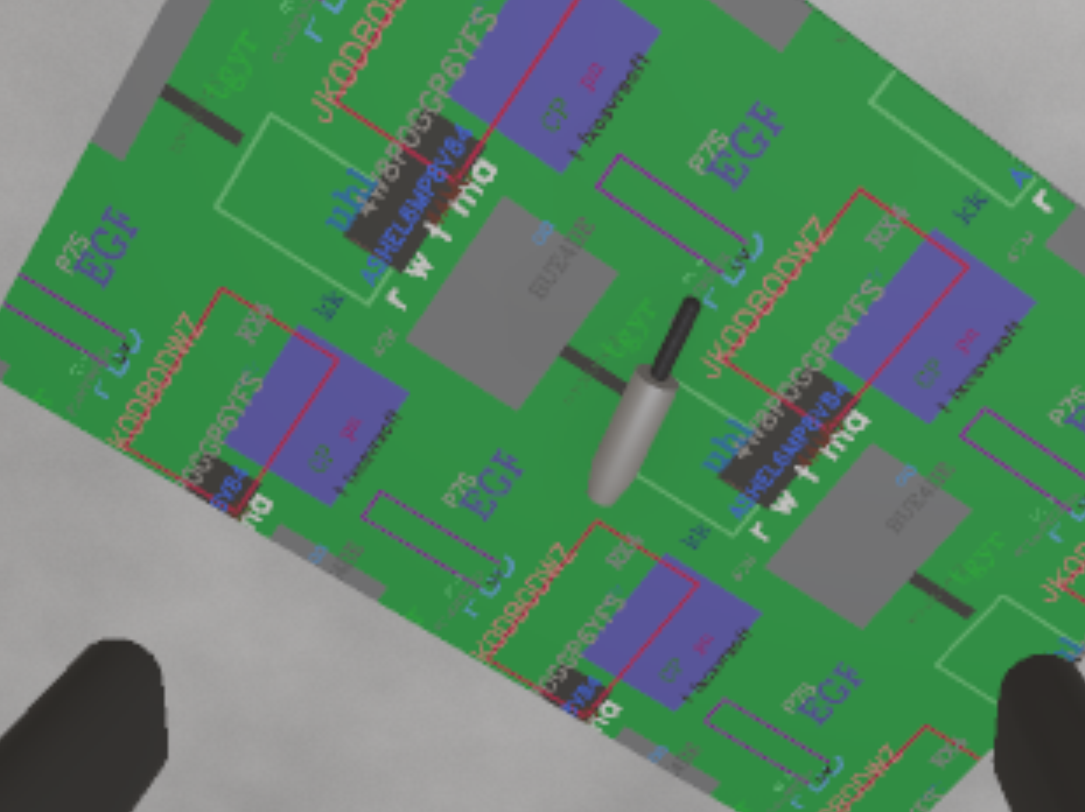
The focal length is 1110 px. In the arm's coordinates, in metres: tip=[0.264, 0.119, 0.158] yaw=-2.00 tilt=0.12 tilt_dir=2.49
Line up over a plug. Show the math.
Plug: at (638, 414)
Spot straight below the gripper: (629, 428)
Error right in the image: about 0.002 m
Error up in the image: about 0.003 m
Image right, in the arm's axes = (cos(yaw), sin(yaw)) = (cos(-2.00), sin(-2.00)) = (-0.416, -0.909)
Image up, in the arm's axes = (-sin(yaw), cos(yaw)) = (0.909, -0.416)
Move = error right * image right + error up * image up = 0.002 * (-0.416, -0.909) + 0.003 * (0.909, -0.416) = (0.002, -0.003) m
New position = tip + move = (0.264, 0.119) + (0.002, -0.003) = (0.266, 0.116) m
Distance to move = sqrt(0.002^2 + (-0.003)^2) = 0.004 m
Lined up before the move (within 0.02 m)? 0.004 < 0.02, so yes
